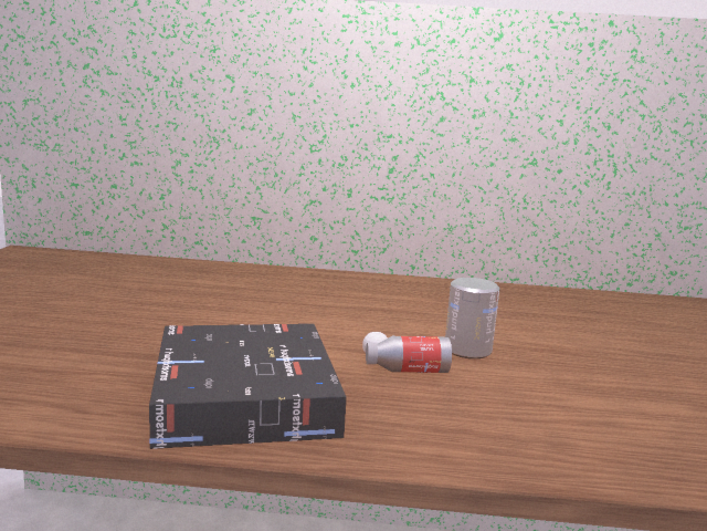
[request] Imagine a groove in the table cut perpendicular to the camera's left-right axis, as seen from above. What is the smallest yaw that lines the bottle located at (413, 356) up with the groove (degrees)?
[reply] about 84 deg
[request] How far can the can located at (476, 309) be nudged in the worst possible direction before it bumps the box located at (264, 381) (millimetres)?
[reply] about 210 millimeters
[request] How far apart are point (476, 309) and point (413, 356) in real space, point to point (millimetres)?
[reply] about 133 millimeters
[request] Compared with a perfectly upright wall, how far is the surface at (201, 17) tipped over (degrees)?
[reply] about 0 deg
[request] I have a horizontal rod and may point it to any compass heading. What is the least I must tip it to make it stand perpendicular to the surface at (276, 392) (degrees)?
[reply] about 90 deg
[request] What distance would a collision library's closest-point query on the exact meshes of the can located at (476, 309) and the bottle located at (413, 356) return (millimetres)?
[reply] about 41 millimeters
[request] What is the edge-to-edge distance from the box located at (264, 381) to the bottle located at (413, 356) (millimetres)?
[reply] about 66 millimeters
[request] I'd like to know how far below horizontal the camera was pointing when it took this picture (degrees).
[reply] about 14 deg
